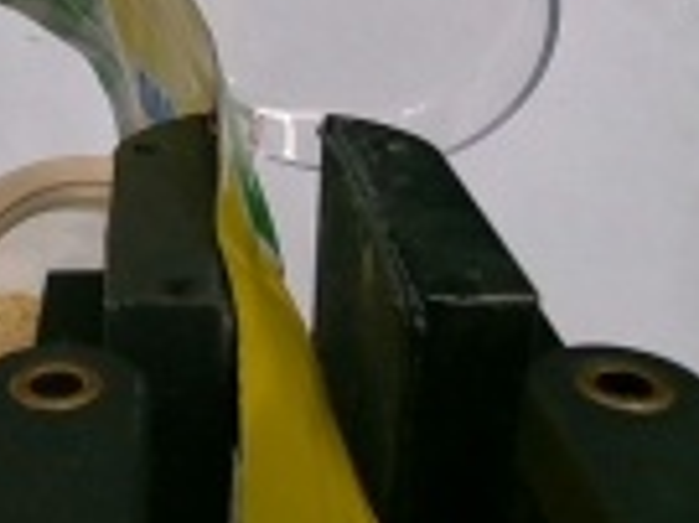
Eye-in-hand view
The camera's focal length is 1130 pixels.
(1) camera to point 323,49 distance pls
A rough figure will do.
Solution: About 22 centimetres
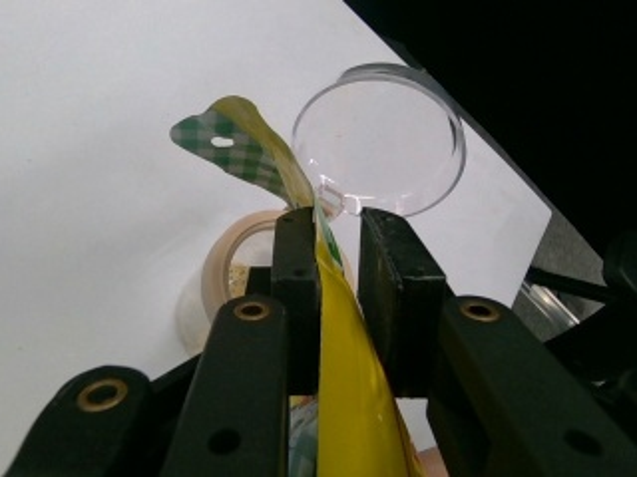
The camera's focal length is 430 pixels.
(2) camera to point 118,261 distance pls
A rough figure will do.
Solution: About 27 centimetres
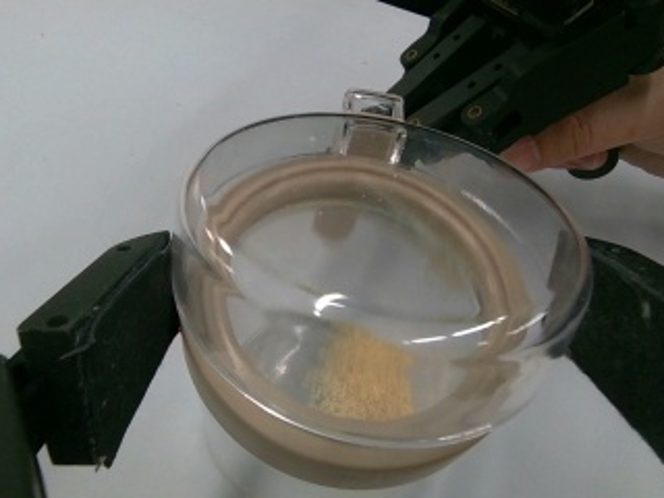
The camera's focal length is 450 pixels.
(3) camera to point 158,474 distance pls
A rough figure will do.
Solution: About 15 centimetres
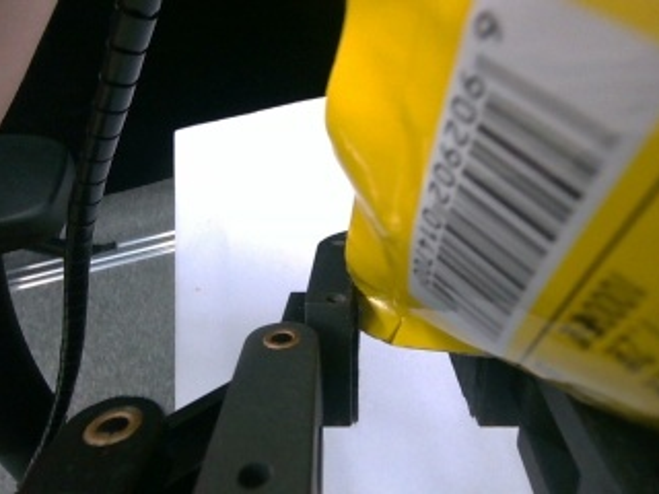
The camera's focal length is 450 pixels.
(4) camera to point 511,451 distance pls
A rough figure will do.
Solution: About 18 centimetres
